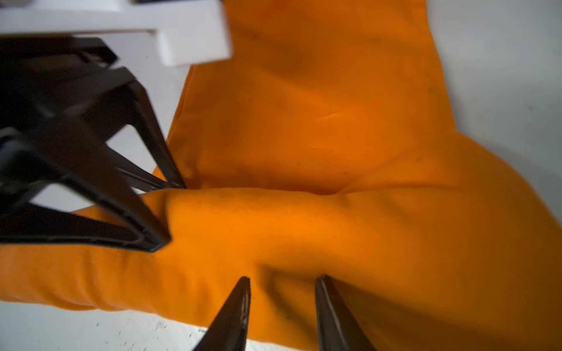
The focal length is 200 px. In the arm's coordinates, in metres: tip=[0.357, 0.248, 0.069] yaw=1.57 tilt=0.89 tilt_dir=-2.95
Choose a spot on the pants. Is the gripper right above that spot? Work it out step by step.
Pants: pixel (282, 303)
Going straight down, the gripper lands at: (285, 284)
Offset right in the image ≈ -0.001 m
Offset up in the image ≈ -0.008 m
Image right, in the arm's axes = (cos(yaw), sin(yaw)) = (cos(1.57), sin(1.57)) = (0.001, 1.000)
Image up, in the arm's axes = (-sin(yaw), cos(yaw)) = (-1.000, 0.001)
Move = offset right × image right + offset up × image up = -0.001 × (0.001, 1.000) + (-0.008) × (-1.000, 0.001) = (0.008, -0.001) m
Target = tip + move = (0.357, 0.248) + (0.008, -0.001) = (0.365, 0.247) m
Length of the move = √(0.008² + (-0.001)²) = 0.008 m
Lined up (within 0.02 m)? 0.008 < 0.02, so yes
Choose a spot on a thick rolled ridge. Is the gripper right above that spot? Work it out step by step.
Thick rolled ridge: pixel (303, 225)
Going straight down, the gripper lands at: (285, 284)
Offset right in the image ≈ 0.012 m
Offset up in the image ≈ 0.027 m
Image right, in the arm's axes = (cos(yaw), sin(yaw)) = (cos(1.57), sin(1.57)) = (0.001, 1.000)
Image up, in the arm's axes = (-sin(yaw), cos(yaw)) = (-1.000, 0.001)
Move = offset right × image right + offset up × image up = 0.012 × (0.001, 1.000) + 0.027 × (-1.000, 0.001) = (-0.027, 0.012) m
Target = tip + move = (0.357, 0.248) + (-0.027, 0.012) = (0.330, 0.260) m
Length of the move = √((-0.027)² + 0.012²) = 0.030 m
Lined up (within 0.02 m)? 0.030 ≥ 0.02, so no
